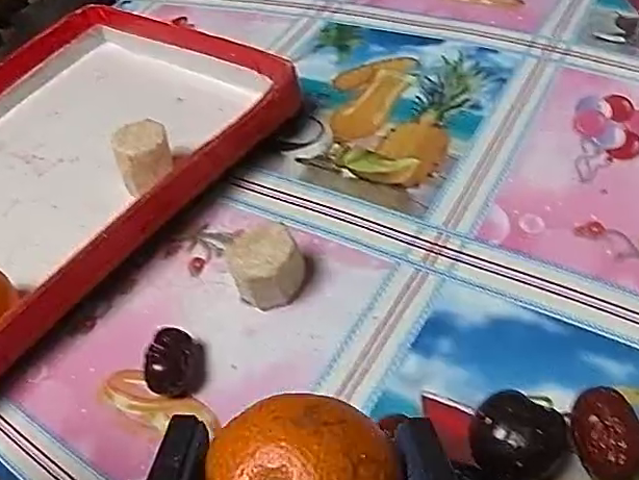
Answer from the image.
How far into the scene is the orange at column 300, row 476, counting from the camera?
About 10 centimeters.
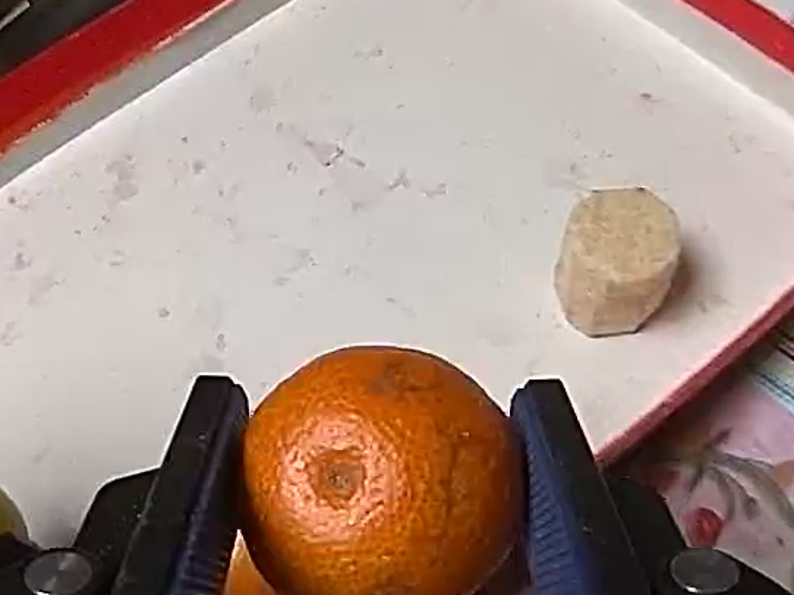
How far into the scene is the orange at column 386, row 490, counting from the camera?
About 10 centimeters.
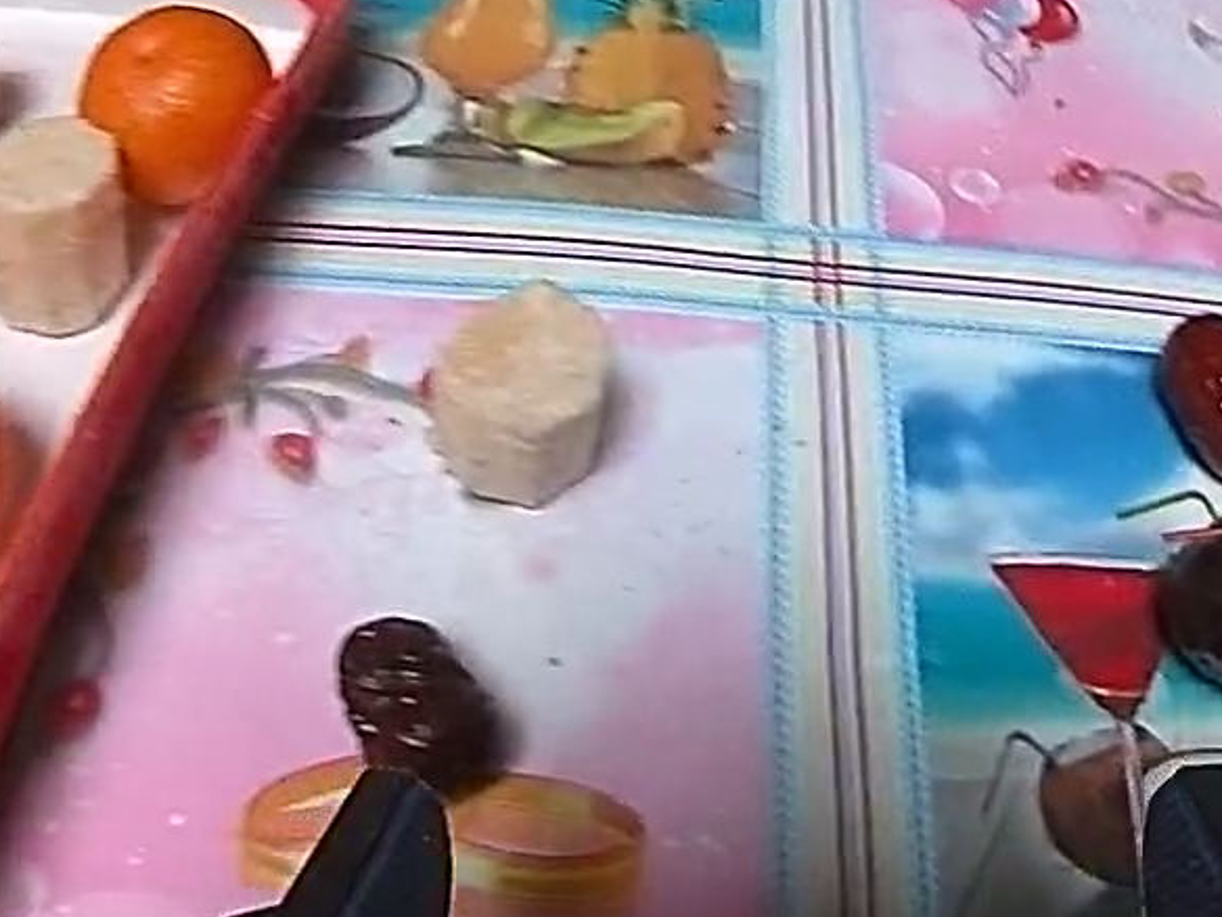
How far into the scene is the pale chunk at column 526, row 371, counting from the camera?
About 18 centimeters.
